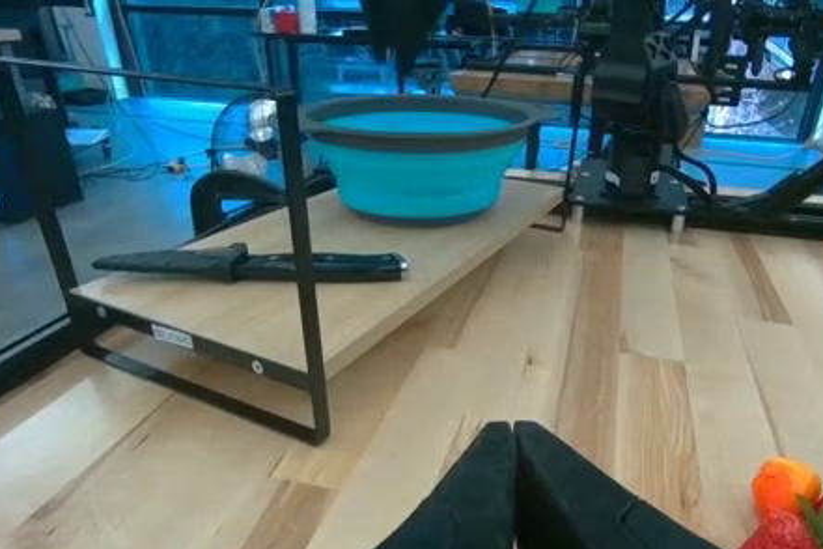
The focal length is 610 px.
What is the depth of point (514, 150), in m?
0.489
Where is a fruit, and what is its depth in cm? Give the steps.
Position in the image: (786, 478)
Endpoints: (752, 490), (820, 479)
Span in the image = sqrt((820 - 752)^2 + (490 - 479)^2) = 69 px
Actual span: about 3.0 cm
Distance = focal length * actual span / span in the image = 610 * 3.0 / 69 = 26.5 cm
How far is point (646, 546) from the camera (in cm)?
6.2
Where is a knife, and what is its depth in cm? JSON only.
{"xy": [226, 264], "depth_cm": 39.5}
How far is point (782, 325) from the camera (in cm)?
46.5
